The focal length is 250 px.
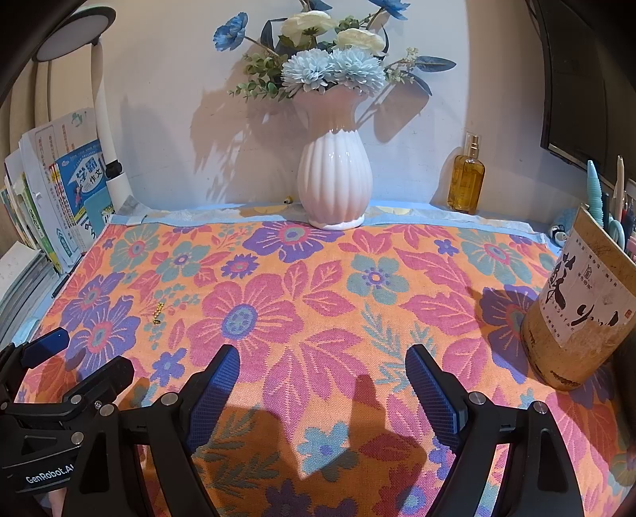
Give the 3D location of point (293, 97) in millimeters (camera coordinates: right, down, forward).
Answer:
(-30, -199, 210)

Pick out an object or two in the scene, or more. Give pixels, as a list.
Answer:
- brown pen holder (576, 314)

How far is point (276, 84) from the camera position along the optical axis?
22.1 cm

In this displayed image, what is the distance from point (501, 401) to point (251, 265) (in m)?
0.249

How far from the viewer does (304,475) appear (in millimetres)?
101

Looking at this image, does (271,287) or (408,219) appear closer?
(271,287)

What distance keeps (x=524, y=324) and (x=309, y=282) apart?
0.201 metres

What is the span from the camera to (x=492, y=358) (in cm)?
14.4

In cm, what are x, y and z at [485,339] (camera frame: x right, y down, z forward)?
(13.0, 4.5, 15.8)

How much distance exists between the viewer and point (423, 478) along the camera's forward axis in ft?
0.304

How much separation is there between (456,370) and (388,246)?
0.149 meters

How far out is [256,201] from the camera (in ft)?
1.305

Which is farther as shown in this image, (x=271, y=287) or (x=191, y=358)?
(x=271, y=287)

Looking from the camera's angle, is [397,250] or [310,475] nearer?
[310,475]

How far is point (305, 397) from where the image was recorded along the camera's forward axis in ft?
0.457

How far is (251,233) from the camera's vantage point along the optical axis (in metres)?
0.289

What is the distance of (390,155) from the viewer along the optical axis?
330mm

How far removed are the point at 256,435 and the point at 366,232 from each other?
230 millimetres
